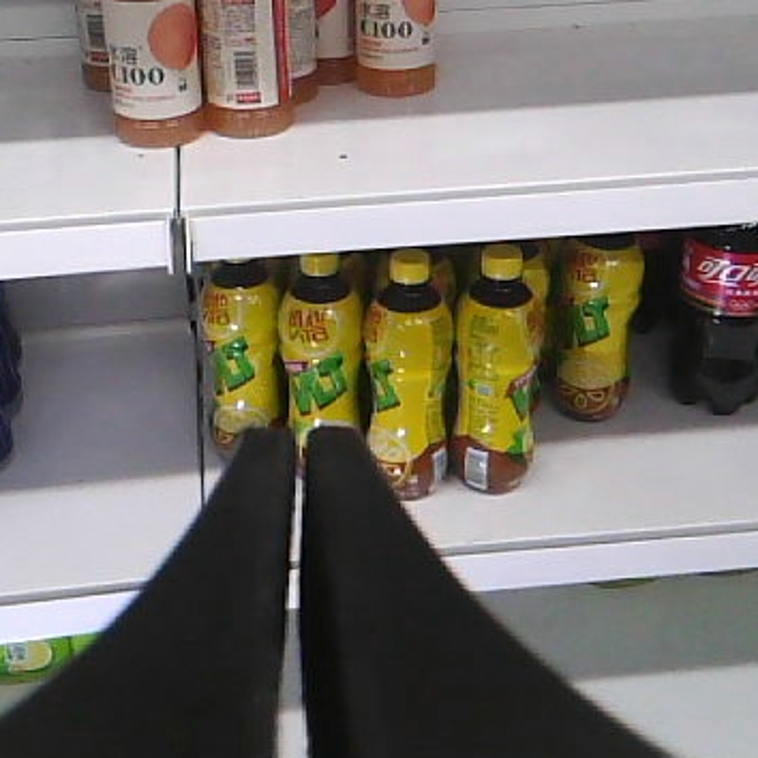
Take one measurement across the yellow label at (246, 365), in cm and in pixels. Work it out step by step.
True size ≈ 5.0 cm
Edge pixels: (213, 367), (275, 365)
Size in pixels = √((275 − 213)² + (367 − 365)²) = 62 px
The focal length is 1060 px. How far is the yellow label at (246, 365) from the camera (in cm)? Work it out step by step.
Depth = focal length × true size ÷ size in pixels = 1060 × 5.0 ÷ 62 = 85.5 cm
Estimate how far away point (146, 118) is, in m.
0.735
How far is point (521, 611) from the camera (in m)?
1.070
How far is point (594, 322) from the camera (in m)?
0.879
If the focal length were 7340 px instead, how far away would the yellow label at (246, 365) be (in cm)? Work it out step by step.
Depth = focal length × true size ÷ size in pixels = 7340 × 5.0 ÷ 62 = 591.9 cm
